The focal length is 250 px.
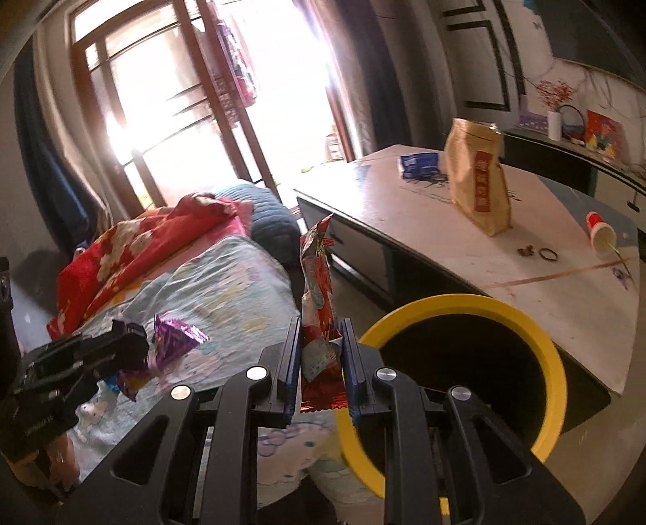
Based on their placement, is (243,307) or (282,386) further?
(243,307)

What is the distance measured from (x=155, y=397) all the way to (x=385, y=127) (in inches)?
76.35

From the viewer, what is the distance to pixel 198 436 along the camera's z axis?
5.8 centimetres

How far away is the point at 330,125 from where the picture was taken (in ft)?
8.69

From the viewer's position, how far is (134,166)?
4.063 ft

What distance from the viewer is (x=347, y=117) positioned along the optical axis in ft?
5.32

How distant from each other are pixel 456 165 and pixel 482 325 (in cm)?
42.2

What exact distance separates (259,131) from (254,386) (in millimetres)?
2485

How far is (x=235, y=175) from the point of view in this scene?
5.369ft

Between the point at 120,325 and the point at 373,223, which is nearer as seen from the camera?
the point at 120,325

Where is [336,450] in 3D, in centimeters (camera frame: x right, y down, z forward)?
(1.4, 16.9, 18.0)

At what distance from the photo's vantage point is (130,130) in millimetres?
1106

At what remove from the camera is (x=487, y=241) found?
469 mm

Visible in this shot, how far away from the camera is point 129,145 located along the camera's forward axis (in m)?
1.15

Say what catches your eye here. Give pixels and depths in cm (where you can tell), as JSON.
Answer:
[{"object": "tipped paper cup", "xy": [602, 238]}, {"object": "long red snack wrapper", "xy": [319, 299], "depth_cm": 11.6}, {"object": "low white-topped table", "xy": [557, 299]}, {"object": "red quilt", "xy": [133, 242], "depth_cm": 61.5}, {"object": "blue packet", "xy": [418, 164], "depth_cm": 81.0}, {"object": "tan paper bag", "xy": [479, 186], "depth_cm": 44.1}]

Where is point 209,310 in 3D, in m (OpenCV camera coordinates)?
(-0.167, 0.067, 0.339)

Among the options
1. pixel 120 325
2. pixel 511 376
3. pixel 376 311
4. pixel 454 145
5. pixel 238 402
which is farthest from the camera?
pixel 376 311

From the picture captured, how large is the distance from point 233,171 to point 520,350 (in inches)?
71.64
